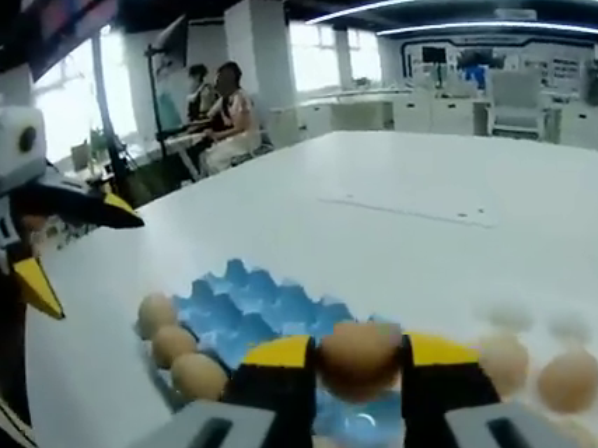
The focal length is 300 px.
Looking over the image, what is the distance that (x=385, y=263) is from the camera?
1.020 ft

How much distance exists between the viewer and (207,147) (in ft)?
7.57

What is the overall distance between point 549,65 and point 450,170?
6.83 meters

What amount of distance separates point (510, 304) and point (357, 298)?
14.0cm

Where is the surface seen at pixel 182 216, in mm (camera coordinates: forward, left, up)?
(569, 239, 12)

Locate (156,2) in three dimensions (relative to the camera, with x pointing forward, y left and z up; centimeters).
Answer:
(290.7, 223.7, 295.9)

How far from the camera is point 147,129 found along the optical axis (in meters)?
3.93

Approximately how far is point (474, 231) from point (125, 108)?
467.4 cm

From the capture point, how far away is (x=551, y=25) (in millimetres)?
3123

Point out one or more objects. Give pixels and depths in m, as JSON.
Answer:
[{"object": "egg", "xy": [360, 354], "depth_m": 0.106}]

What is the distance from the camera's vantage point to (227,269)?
12.51 inches

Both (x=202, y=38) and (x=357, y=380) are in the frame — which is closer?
(x=357, y=380)

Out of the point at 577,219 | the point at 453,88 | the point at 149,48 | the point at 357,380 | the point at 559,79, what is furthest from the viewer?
the point at 559,79

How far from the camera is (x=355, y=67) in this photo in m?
5.60

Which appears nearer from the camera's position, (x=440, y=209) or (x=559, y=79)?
(x=440, y=209)

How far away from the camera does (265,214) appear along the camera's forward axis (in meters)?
0.50

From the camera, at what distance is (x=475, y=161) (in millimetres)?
566

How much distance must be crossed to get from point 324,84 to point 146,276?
227.34 inches
